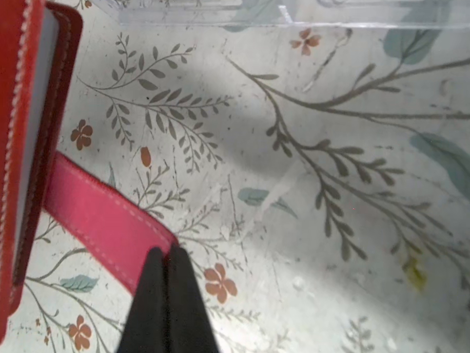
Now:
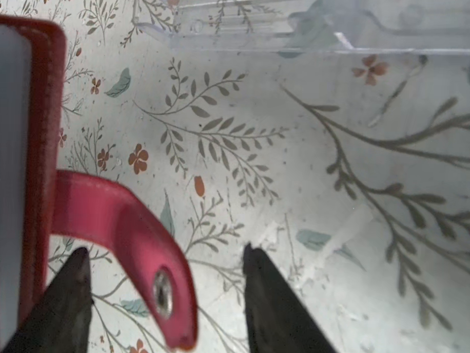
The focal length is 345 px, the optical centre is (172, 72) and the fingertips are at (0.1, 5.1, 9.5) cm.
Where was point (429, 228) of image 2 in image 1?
[350, 176]
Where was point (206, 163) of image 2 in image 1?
[153, 134]
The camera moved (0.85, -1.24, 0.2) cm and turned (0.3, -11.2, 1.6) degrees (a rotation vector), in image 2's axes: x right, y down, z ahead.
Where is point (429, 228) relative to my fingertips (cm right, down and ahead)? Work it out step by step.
In image 1: (350, 176)
Lens distortion: small
Without the rotation = (350, 176) rotated by (-0.3, 11.2, -1.6) degrees = (450, 186)
Parallax in y = 186 - 228 = -42 px
Pixels from centre = 186 - 72 = 114 px
Depth = (focal length · move down - pixels from centre · move ahead) / parallax = (345 · (-1.24) - 114 · 0.2) / (-42) = (-427.8 - 22.8) / (-42) = -450.6 / (-42) = 10.7 cm
Right of the camera ≈ 8.0 cm
Down from the camera ≈ 4.5 cm
From the fingertips = (right, down, depth) - fingertips = (8.0, 4.5, 10.7) - (0.1, 5.1, 9.5) = (7.9, -0.6, 1.2) cm
Between the fingers? no
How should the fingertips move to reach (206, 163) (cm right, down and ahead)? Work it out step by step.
In image 1: (153, 134)
Lens distortion: small, but non-square pixels can throw off triangulation
Depth ≈ 17.3 cm
Right of the camera ≈ 1.7 cm
Down from the camera ≈ 4.2 cm
From the fingertips = (right, down, depth) - fingertips = (1.7, 4.2, 17.3) - (0.1, 5.1, 9.5) = (1.6, -0.9, 7.8) cm
Between the fingers? no
